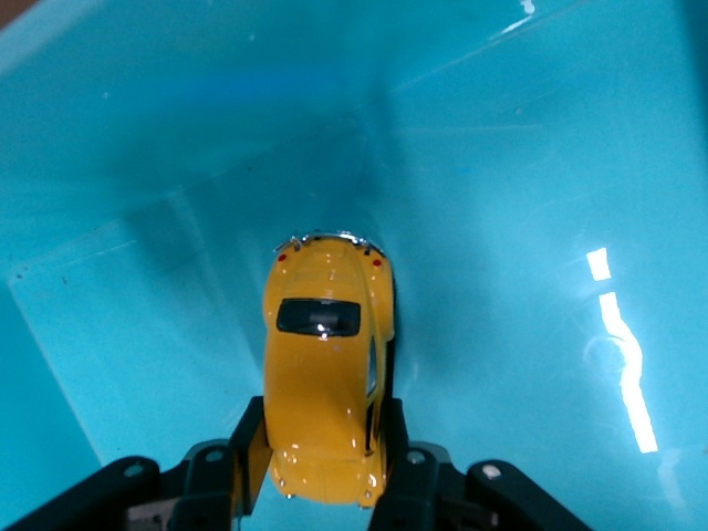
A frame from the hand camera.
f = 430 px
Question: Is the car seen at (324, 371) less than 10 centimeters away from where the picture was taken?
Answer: no

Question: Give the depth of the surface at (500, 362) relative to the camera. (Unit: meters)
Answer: about 0.158 meters

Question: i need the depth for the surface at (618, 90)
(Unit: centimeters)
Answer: about 12.8 centimeters

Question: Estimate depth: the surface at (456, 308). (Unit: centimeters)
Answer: about 15.7 centimeters

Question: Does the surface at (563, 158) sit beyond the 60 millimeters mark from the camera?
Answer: yes

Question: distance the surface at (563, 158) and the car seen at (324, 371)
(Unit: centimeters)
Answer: about 10.2 centimeters

